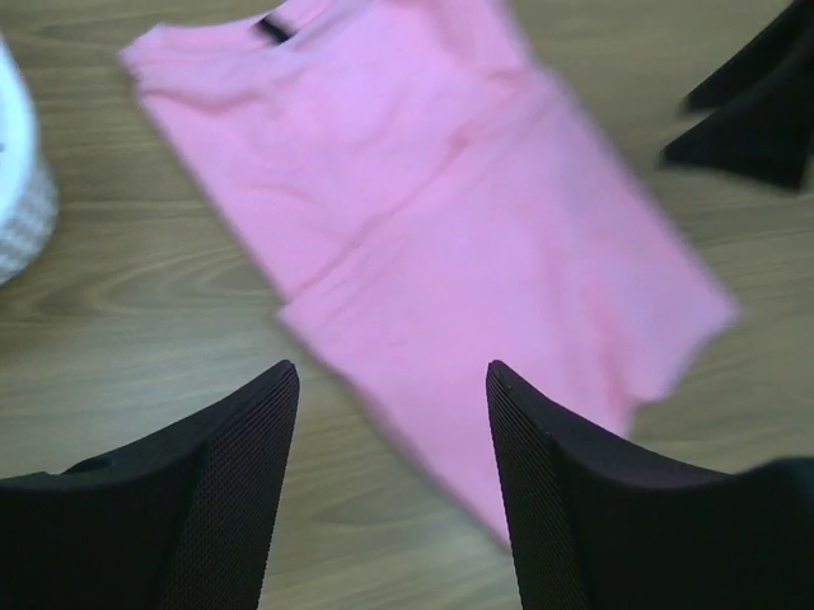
[request] If this image were projected onto a see-through screen, is the white basket near (29, 200) on the right or left for viewers on the projector's side?
[reply] left
[request] If this photo were mirrored side-to-side, on which side of centre would the small black tag near (272, 28) be: right or left?
[reply] right
[request] If the two vertical halves of the frame changed places, would the part of the white basket near (29, 200) be found to the left of the centre line?
[reply] no
